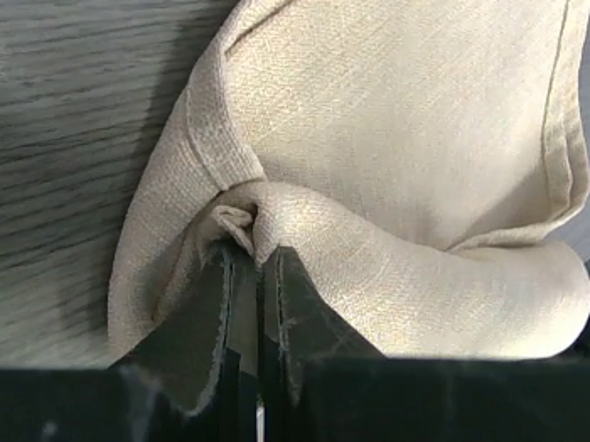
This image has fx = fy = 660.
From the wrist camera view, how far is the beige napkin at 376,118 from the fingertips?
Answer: 57 millimeters
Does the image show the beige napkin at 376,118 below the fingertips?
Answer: no
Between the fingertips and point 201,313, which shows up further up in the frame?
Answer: the fingertips
